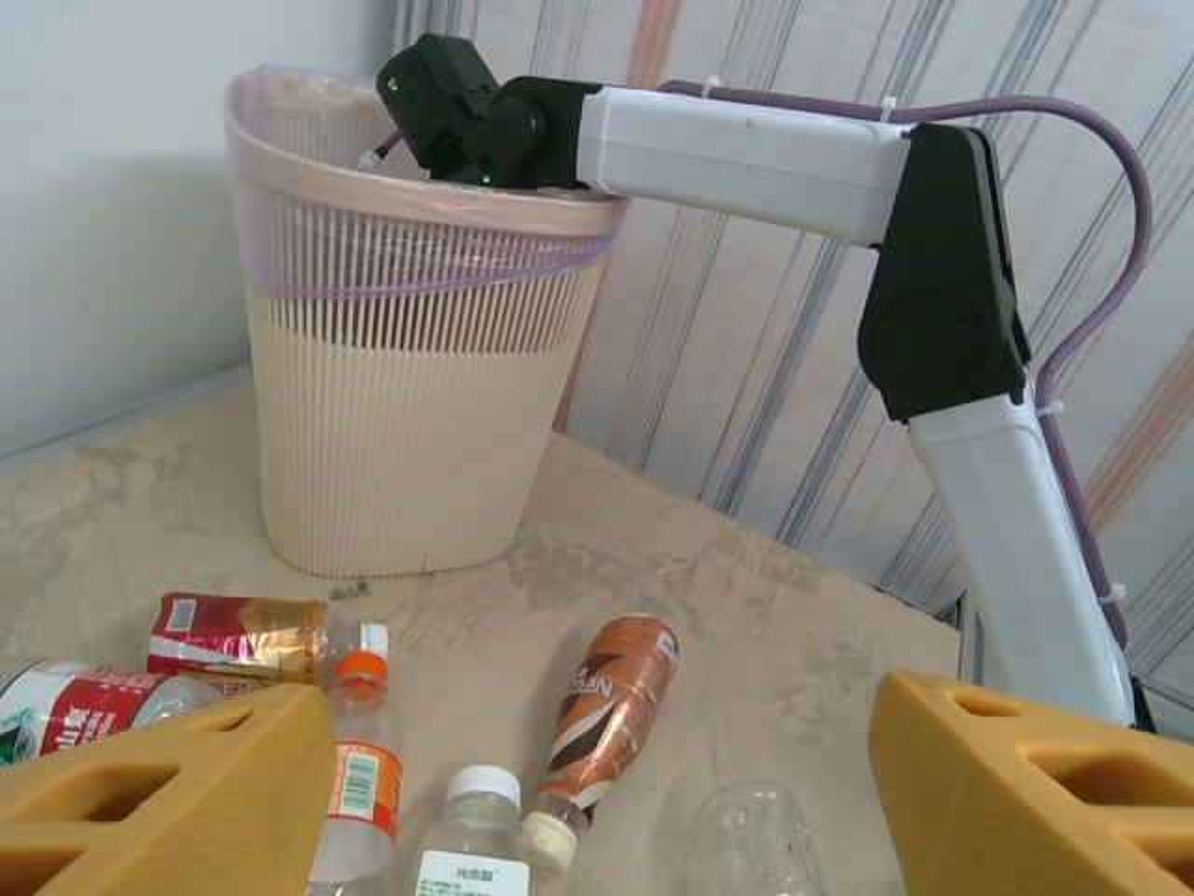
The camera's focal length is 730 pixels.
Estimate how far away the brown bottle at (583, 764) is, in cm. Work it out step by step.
True span: about 15.9 cm
Endpoints: (542, 855), (652, 618)
Apparent span = sqrt((652 - 542)^2 + (855 - 618)^2) = 261 px
Distance = focal length * true span / apparent span = 730 * 15.9 / 261 = 44.5 cm
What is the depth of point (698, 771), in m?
0.472
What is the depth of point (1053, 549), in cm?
35.5
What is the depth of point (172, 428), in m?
0.636
